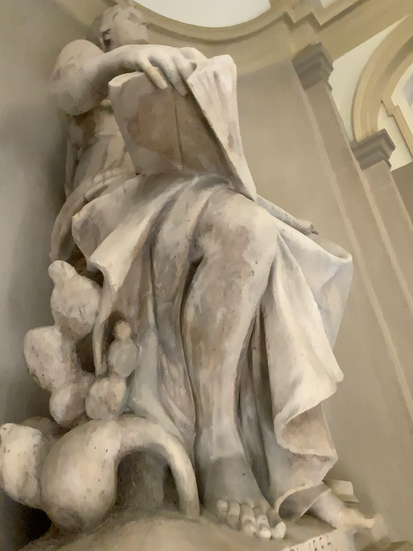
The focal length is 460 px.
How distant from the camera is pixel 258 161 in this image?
3861mm

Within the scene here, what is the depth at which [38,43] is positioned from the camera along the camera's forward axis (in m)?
2.97

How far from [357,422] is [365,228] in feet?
4.72

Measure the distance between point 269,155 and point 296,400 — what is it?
9.37 ft

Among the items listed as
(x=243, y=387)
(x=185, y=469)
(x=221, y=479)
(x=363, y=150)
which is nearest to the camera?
(x=185, y=469)

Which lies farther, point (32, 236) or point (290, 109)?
point (290, 109)

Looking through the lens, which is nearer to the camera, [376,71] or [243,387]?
[243,387]

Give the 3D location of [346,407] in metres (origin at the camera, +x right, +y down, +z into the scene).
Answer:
(0.88, 0.84, 2.93)

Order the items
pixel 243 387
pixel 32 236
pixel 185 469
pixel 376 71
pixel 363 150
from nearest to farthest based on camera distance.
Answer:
pixel 185 469, pixel 243 387, pixel 32 236, pixel 363 150, pixel 376 71

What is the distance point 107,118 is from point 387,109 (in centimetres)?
279

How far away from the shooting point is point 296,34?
14.1 feet

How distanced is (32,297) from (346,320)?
201 cm

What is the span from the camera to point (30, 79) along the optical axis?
274 centimetres

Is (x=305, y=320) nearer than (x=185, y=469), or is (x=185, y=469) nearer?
(x=185, y=469)

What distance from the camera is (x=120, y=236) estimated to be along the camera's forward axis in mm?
1443

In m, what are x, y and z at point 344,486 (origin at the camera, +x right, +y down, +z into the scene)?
(0.53, 0.82, 1.77)

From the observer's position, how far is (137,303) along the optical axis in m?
1.58

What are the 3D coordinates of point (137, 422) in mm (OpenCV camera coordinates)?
(-221, 469, 1461)

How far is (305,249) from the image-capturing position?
1666mm

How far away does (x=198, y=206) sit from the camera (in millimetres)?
1482

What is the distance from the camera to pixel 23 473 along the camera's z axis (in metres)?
1.44

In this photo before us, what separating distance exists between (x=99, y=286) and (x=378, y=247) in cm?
252

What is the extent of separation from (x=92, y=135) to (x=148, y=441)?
4.88ft
